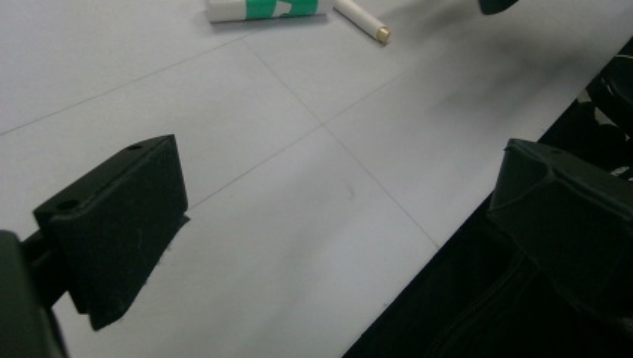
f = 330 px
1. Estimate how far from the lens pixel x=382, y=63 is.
approx. 10 in
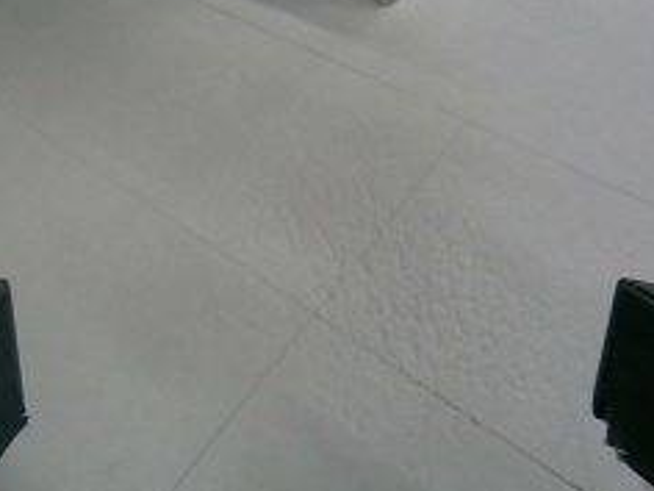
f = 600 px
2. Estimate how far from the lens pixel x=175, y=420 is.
approx. 7 in
